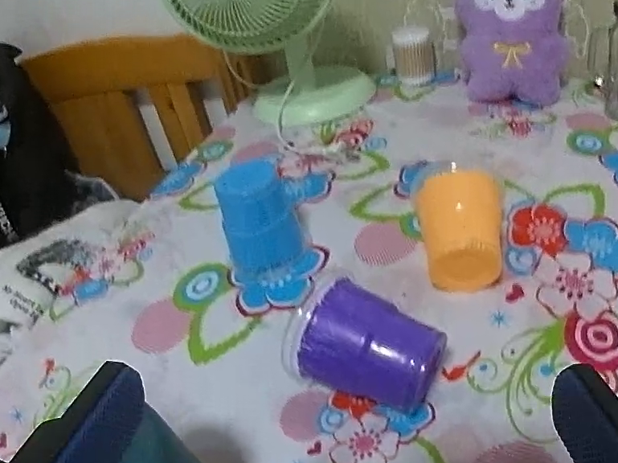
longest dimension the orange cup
93 millimeters
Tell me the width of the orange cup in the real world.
60 millimeters
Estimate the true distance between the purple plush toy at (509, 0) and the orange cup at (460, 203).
336 millimeters
